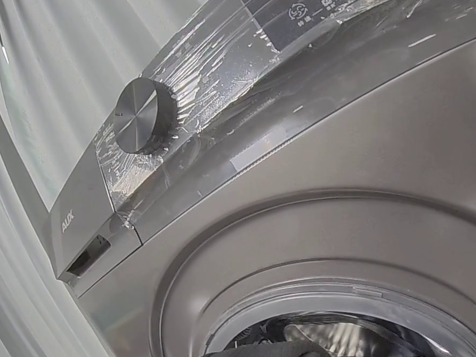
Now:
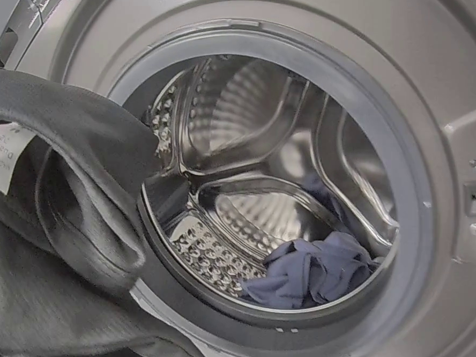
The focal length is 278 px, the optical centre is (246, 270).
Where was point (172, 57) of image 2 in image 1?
[294, 306]
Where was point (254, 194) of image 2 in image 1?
[323, 323]
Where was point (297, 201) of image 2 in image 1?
[364, 327]
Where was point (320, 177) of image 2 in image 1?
hidden
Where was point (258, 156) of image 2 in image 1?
hidden
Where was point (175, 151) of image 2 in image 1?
hidden
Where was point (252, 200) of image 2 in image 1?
[321, 328]
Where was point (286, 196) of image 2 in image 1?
[353, 324]
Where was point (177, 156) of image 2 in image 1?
hidden
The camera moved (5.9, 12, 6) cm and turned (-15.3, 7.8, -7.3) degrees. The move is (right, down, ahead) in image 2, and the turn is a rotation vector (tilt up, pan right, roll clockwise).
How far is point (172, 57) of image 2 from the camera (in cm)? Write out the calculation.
Match in image 1: (294, 306)
Lens distortion: too large to triangulate
Depth by eye: about 16.0 cm
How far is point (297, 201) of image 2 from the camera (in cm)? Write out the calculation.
Match in image 1: (364, 327)
Lens distortion: too large to triangulate
Depth by eye: about 50.1 cm
